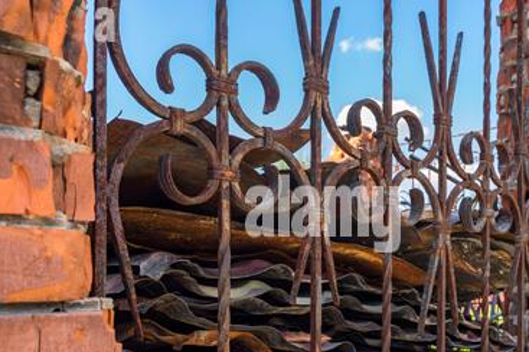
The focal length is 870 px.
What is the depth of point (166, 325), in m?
1.011
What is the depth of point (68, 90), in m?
0.813
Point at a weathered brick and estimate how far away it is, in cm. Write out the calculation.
Pixel: (65, 104)
Edge pixels: (51, 59), (77, 142)
Size in the image = sqrt((77 - 51)^2 + (142 - 59)^2) = 87 px
Real size: about 8.0 cm
Depth = focal length * real size / size in the image = 870 * 8.0 / 87 = 80.0 cm
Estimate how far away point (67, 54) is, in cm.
82.2
